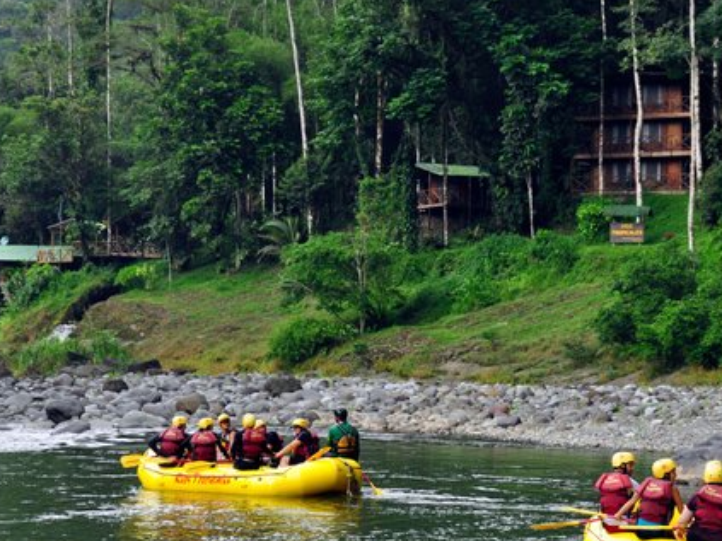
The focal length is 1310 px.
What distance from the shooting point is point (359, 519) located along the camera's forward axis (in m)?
19.6

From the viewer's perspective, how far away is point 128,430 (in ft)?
113

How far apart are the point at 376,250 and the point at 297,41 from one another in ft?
76.3

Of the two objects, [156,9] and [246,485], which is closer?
[246,485]

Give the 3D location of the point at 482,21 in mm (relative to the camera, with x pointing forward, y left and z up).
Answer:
(55153, -5119, 10526)

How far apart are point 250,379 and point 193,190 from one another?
75.0 feet

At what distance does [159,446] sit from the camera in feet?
78.0

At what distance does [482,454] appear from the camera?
28.0m

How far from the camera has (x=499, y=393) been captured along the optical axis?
3630 cm

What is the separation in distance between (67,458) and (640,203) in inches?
1252

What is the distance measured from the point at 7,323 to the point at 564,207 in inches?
1073

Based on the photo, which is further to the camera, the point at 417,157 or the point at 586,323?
the point at 417,157

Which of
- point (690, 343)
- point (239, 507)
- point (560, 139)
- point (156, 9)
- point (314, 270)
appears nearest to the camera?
point (239, 507)

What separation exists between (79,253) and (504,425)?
42948 mm

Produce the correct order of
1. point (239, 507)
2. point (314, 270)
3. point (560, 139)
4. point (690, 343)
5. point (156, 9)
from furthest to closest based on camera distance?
point (156, 9) > point (560, 139) > point (314, 270) > point (690, 343) > point (239, 507)

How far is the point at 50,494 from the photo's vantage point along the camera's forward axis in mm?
22419

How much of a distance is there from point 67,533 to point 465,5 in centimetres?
4117

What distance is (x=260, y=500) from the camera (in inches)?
860

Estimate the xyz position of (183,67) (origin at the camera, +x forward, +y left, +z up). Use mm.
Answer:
(62651, 8422, 9649)

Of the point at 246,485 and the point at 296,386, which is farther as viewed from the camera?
the point at 296,386

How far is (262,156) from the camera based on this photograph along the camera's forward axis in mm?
61692

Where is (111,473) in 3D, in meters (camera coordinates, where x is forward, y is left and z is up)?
(25.48, 4.81, -3.93)

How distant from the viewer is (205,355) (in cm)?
5135
